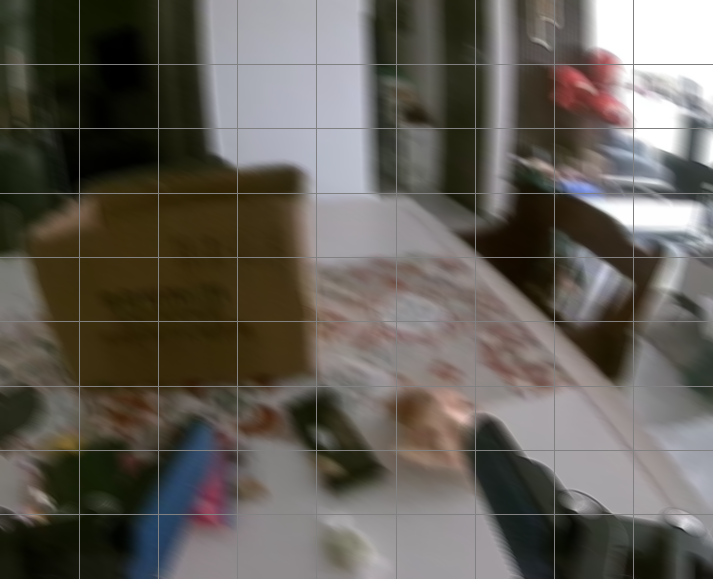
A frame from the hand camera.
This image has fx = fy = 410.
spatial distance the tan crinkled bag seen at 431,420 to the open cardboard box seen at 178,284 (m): 0.20
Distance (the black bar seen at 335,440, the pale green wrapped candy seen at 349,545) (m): 0.08
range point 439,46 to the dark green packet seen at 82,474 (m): 3.83
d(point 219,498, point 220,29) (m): 1.50
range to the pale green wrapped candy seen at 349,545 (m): 0.19
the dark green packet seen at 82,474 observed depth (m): 0.22
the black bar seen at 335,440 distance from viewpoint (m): 0.26
